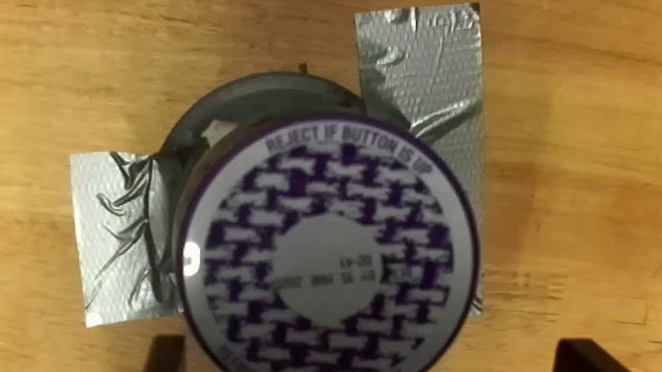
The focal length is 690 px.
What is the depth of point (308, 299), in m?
0.139
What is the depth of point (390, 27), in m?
0.261
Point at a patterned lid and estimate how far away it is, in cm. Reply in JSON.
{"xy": [327, 239], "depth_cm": 13.8}
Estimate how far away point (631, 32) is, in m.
0.264
